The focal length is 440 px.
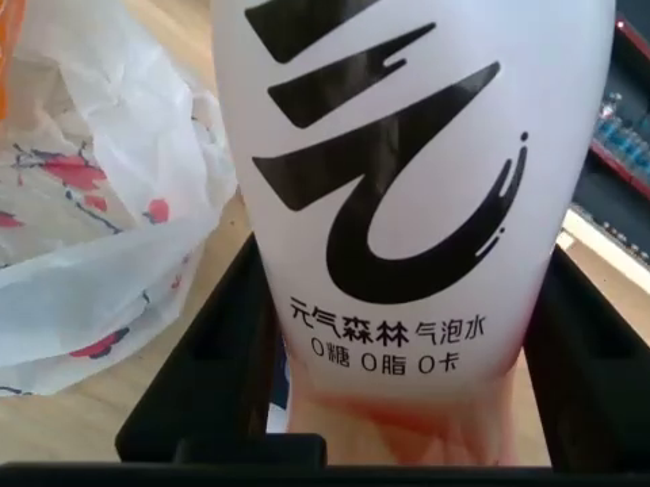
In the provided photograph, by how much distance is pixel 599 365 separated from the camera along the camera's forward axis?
73 millimetres

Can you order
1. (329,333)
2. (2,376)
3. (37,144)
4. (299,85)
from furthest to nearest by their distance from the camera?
1. (37,144)
2. (2,376)
3. (329,333)
4. (299,85)

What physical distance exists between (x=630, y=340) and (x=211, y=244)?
0.320 m

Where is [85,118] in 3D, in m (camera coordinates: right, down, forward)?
(-0.178, -0.094, 0.352)

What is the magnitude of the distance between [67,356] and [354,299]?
0.182 meters

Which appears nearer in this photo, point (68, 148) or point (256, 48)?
point (256, 48)

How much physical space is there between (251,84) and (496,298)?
0.055 m

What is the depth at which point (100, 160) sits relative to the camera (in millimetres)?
350

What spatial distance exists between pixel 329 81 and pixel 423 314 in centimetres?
4.2

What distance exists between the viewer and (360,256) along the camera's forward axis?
0.242 feet

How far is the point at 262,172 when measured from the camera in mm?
75

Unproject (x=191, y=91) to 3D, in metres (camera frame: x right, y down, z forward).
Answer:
(-0.109, -0.126, 0.380)

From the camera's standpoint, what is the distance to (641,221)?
78.41 inches

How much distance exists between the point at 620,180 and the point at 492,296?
89.50 inches

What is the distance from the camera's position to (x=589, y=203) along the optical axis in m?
1.993

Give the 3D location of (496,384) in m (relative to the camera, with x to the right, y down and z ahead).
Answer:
(0.037, 0.031, 0.095)

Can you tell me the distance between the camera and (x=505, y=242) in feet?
0.237

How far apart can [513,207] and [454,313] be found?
2.2cm

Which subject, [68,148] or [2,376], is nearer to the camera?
[2,376]

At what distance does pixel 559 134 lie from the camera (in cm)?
6.5

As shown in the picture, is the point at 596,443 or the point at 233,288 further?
the point at 233,288

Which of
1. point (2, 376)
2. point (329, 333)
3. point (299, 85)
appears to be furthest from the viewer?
point (2, 376)

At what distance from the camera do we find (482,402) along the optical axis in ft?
0.312
